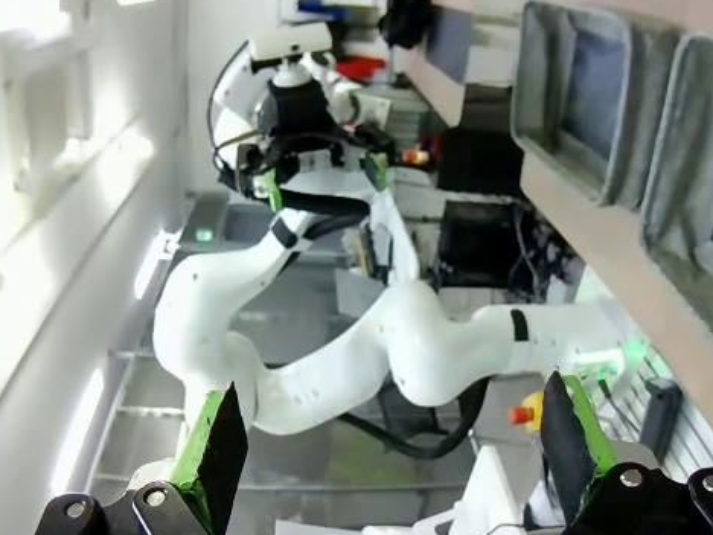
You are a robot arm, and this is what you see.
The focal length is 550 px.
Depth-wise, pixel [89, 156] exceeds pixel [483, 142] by 4.4 feet.
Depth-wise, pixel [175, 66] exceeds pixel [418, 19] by 9.8 feet.
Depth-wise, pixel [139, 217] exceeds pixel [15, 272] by 6.4 feet.
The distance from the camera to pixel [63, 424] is 9.1 feet.
